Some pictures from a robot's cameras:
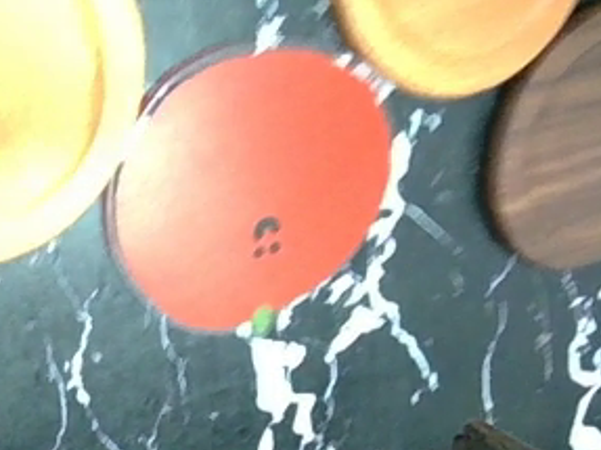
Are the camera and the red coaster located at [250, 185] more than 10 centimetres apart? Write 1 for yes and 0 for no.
1
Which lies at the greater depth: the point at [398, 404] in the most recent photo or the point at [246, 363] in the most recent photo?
point at [398, 404] in the most recent photo
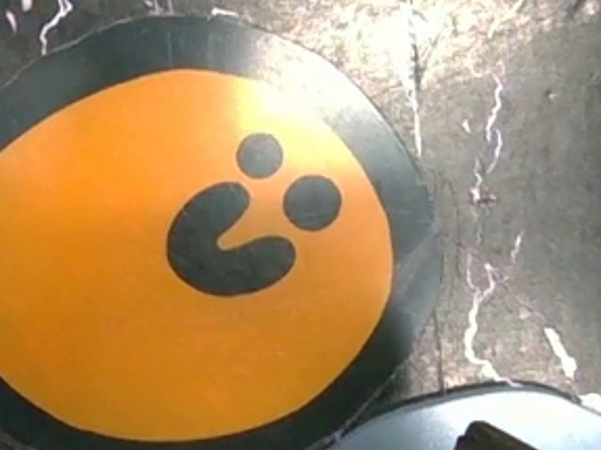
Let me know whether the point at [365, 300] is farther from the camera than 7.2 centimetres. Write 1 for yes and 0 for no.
1
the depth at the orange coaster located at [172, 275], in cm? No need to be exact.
16
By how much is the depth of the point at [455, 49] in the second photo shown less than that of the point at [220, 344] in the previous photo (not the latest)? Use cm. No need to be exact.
11
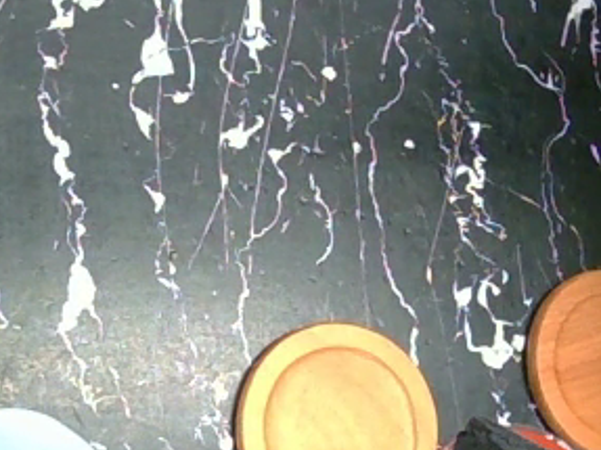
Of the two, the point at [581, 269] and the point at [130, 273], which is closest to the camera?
point at [130, 273]
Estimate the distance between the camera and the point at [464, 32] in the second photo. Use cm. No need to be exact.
16
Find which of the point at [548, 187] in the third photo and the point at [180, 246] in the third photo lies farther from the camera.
point at [548, 187] in the third photo
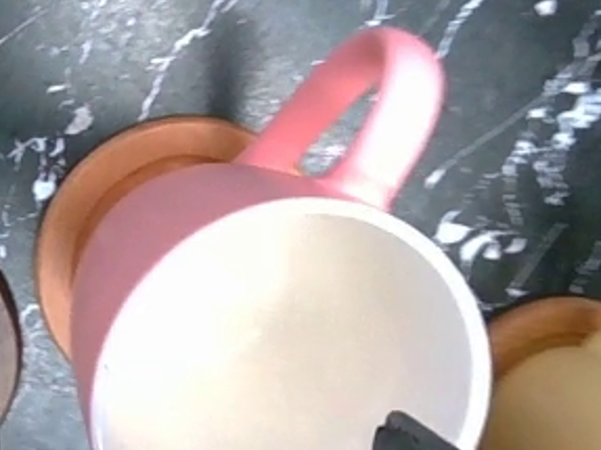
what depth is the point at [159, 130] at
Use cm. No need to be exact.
26
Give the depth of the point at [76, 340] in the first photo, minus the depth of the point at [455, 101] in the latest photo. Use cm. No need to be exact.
-5
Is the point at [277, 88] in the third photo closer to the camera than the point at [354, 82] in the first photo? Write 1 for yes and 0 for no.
0
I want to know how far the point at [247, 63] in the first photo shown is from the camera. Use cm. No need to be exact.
24
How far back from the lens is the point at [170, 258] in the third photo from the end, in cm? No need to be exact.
16
